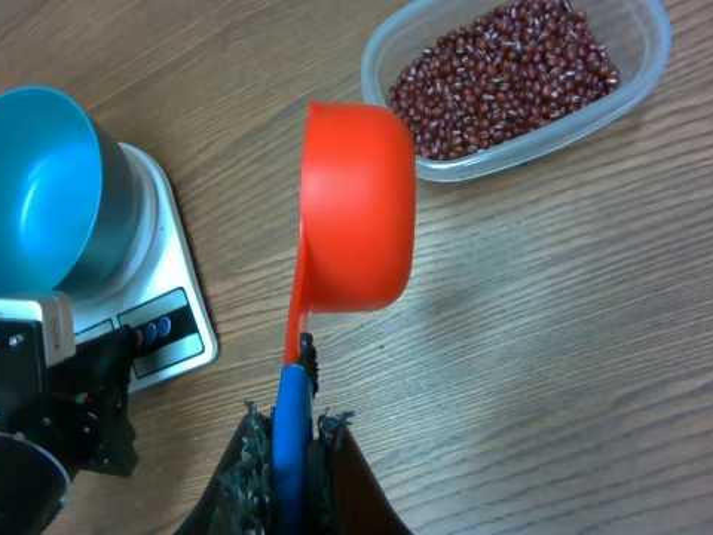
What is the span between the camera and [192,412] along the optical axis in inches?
14.82

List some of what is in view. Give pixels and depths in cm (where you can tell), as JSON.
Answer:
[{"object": "scoop", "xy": [355, 201]}, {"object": "tub", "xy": [651, 63], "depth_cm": 26.6}]

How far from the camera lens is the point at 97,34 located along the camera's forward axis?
46.3cm

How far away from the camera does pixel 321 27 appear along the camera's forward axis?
1.317 feet

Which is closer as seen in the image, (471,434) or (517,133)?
(517,133)

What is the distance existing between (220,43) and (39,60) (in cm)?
22.2

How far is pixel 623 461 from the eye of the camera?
30.7 cm

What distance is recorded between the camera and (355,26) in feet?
1.292

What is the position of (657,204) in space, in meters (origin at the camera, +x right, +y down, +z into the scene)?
(0.189, -0.040, 0.323)

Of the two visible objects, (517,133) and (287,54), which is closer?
(517,133)

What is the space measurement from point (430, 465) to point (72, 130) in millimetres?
371

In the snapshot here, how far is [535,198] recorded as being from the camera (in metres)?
0.341

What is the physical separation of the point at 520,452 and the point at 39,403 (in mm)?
297

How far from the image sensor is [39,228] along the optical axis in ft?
1.278

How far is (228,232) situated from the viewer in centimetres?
39.3

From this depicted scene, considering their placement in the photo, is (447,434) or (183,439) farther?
(183,439)

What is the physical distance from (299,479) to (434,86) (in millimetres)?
300

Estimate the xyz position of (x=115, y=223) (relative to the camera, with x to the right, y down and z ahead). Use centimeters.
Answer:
(-17.1, -3.1, 32.6)
